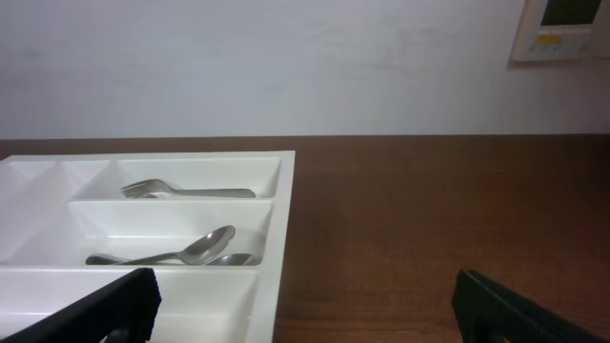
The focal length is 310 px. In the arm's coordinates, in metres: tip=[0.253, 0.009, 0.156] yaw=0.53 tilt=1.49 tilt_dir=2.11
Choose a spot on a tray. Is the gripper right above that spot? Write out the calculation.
Tray: at (69, 217)
Where the gripper would land: below the picture
Offset right in the picture: about -0.275 m
Offset up in the picture: about 0.213 m
Picture right, in the arm's axes = (cos(yaw), sin(yaw)) = (cos(0.53), sin(0.53)) = (0.863, 0.506)
Picture up, in the arm's axes = (-sin(yaw), cos(yaw)) = (-0.506, 0.863)
Move = offset right * picture right + offset up * picture up = -0.275 * (0.863, 0.506) + 0.213 * (-0.506, 0.863) = (-0.345, 0.045) m
New position = tip + move = (0.253, 0.009) + (-0.345, 0.045) = (-0.092, 0.054) m
Distance to move = sqrt((-0.345)^2 + 0.045^2) = 0.348 m
Lined up (within 0.02 m)? 0.348 >= 0.02, so no
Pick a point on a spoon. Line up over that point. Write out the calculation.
Spoon: at (197, 253)
Where the gripper would land: below the picture
Offset right in the picture: about -0.113 m
Offset up in the picture: about 0.169 m
Picture right, in the arm's axes = (cos(yaw), sin(yaw)) = (cos(0.53), sin(0.53)) = (0.863, 0.506)
Picture up, in the arm's axes = (-sin(yaw), cos(yaw)) = (-0.506, 0.863)
Move = offset right * picture right + offset up * picture up = -0.113 * (0.863, 0.506) + 0.169 * (-0.506, 0.863) = (-0.183, 0.089) m
New position = tip + move = (0.253, 0.009) + (-0.183, 0.089) = (0.070, 0.098) m
Distance to move = sqrt((-0.183)^2 + 0.089^2) = 0.203 m
Lined up before moving (within 0.02 m)? 0.203 >= 0.02, so no
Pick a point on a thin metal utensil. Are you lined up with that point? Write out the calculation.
Thin metal utensil: at (153, 186)
Where the gripper would land: below the picture
Offset right in the picture: about -0.216 m
Offset up in the picture: about 0.300 m
Picture right, in the arm's axes = (cos(yaw), sin(yaw)) = (cos(0.53), sin(0.53)) = (0.863, 0.506)
Picture up, in the arm's axes = (-sin(yaw), cos(yaw)) = (-0.506, 0.863)
Move = offset right * picture right + offset up * picture up = -0.216 * (0.863, 0.506) + 0.300 * (-0.506, 0.863) = (-0.338, 0.150) m
New position = tip + move = (0.253, 0.009) + (-0.338, 0.150) = (-0.085, 0.159) m
Distance to move = sqrt((-0.338)^2 + 0.150^2) = 0.370 m
Lined up (within 0.02 m)? 0.370 >= 0.02, so no
